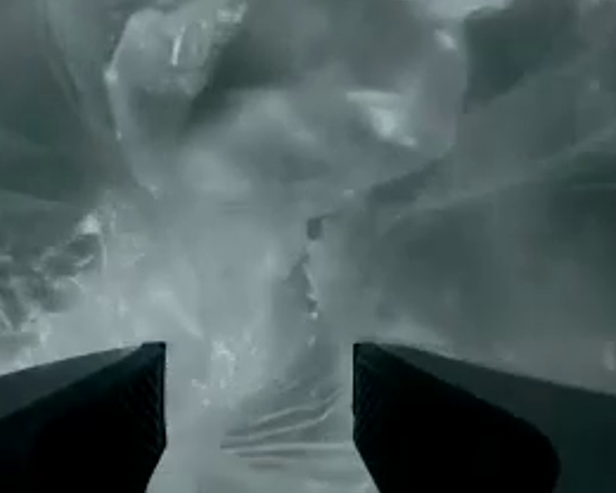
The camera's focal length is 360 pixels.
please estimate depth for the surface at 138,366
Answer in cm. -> 7.9 cm
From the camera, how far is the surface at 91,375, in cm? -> 6.4 cm
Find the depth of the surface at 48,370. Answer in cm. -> 6.1 cm
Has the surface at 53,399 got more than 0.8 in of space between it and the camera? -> yes
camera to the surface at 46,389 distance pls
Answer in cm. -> 5.4 cm
